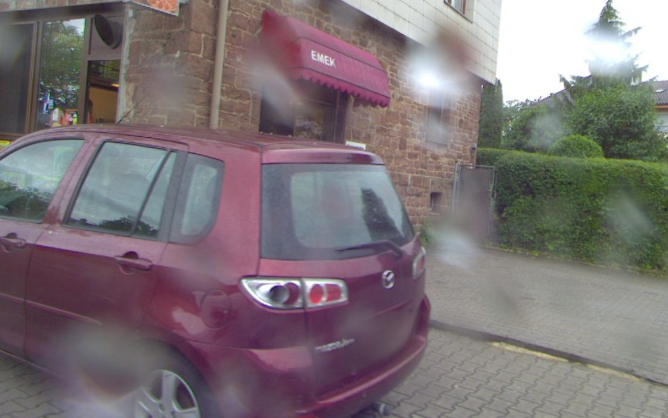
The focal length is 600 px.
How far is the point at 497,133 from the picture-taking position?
1499 inches

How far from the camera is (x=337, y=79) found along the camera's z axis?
8346 millimetres

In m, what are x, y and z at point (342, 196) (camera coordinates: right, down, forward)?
(0.05, -0.07, 3.55)

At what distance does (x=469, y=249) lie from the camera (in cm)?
1219

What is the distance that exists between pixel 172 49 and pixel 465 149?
8.60 metres

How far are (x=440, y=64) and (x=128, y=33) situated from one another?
6861 millimetres

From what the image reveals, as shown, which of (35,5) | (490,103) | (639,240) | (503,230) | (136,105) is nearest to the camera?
(136,105)

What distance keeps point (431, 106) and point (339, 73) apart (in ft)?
16.6

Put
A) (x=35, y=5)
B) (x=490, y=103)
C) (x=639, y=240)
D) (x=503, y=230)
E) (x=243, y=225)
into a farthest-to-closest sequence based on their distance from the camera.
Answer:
(x=490, y=103) → (x=503, y=230) → (x=639, y=240) → (x=35, y=5) → (x=243, y=225)

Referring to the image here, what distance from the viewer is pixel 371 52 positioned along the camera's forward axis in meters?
10.5

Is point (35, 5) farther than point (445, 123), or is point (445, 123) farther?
point (445, 123)

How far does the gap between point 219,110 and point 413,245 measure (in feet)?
16.1

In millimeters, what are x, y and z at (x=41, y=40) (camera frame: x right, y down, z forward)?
(-4289, -2399, 9348)

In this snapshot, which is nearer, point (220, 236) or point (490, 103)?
point (220, 236)

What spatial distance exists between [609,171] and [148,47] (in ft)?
28.9

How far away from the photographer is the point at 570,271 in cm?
1055

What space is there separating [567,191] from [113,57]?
870cm

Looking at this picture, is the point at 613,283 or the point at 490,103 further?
the point at 490,103

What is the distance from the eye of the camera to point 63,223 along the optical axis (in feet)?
10.1

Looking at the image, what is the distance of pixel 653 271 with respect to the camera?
11000 mm

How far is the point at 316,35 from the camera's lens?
27.7 ft

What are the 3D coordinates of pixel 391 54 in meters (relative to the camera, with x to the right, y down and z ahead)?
(1.08, -2.76, 11.03)

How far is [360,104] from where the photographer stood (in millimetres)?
10068
